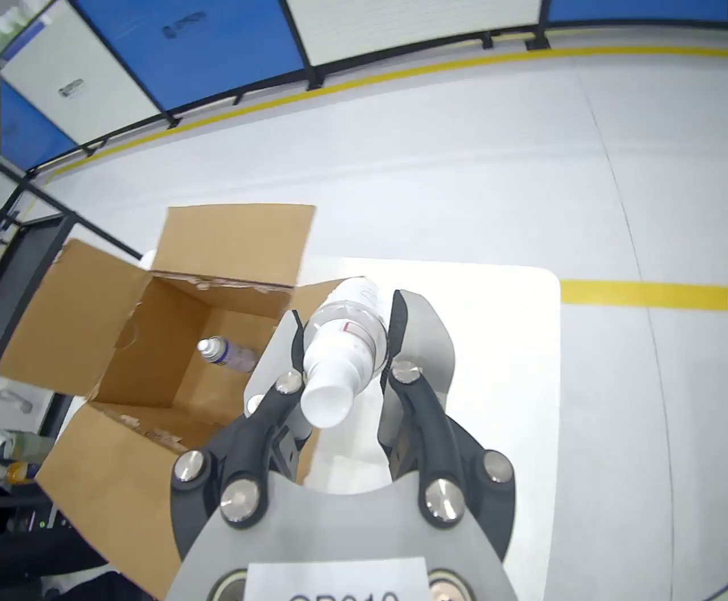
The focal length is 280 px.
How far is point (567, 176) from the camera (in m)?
1.217
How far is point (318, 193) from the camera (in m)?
1.587
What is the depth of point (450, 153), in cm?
145.9
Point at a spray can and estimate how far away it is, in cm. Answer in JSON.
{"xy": [216, 349], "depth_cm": 42.6}
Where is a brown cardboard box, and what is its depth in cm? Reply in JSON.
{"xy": [107, 330], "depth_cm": 43.1}
